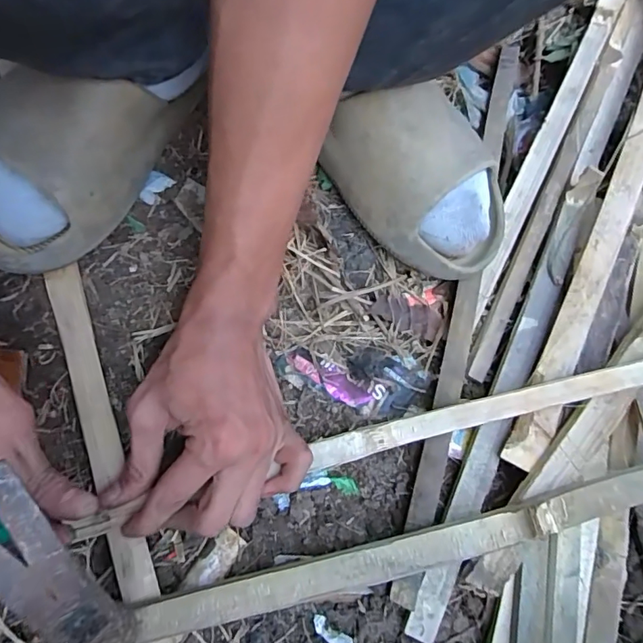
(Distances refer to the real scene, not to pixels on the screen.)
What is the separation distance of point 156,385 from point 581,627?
0.954ft

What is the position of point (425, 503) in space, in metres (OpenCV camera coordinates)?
(0.066, 0.115, 0.315)

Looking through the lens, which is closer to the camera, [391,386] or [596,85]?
[391,386]

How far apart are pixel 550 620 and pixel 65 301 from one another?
14.51 inches

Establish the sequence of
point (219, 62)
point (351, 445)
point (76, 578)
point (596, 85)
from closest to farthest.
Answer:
point (76, 578), point (219, 62), point (351, 445), point (596, 85)

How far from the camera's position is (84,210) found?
331 mm

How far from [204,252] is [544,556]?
278 mm

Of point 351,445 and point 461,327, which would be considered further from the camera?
point 461,327

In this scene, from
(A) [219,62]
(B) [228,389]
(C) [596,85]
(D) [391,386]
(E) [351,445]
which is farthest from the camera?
(C) [596,85]

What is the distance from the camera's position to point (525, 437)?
32.1 centimetres

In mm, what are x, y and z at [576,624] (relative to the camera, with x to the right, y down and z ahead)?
(152, 180, 296)

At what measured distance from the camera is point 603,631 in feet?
0.985

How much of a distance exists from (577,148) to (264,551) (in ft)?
1.285

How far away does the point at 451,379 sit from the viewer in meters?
0.345

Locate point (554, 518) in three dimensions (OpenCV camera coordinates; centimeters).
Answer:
(13.7, 11.6, 29.2)

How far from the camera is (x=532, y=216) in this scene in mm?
401

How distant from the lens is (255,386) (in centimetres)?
29.3

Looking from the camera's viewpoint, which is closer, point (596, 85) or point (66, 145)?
point (66, 145)

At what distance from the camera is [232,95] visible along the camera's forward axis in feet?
0.789

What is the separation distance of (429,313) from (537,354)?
81 millimetres

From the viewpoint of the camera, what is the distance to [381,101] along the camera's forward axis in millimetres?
340

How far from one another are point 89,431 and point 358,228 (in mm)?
241

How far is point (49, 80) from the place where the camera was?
1.043ft
